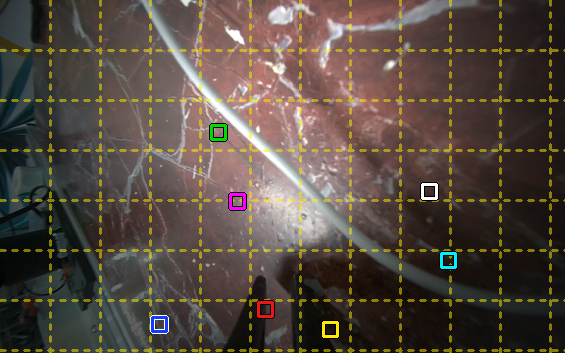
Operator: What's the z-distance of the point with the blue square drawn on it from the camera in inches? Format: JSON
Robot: {"estimate_in": 7.2}
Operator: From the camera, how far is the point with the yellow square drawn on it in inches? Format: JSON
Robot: {"estimate_in": 3.6}
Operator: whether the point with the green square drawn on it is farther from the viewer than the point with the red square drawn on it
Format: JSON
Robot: {"estimate": true}
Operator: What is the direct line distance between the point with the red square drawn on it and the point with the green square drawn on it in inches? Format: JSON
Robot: {"estimate_in": 3.5}
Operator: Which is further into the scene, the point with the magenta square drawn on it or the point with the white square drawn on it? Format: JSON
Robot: {"estimate": "point with the magenta square drawn on it"}
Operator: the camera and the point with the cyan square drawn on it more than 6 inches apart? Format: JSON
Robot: {"estimate": false}
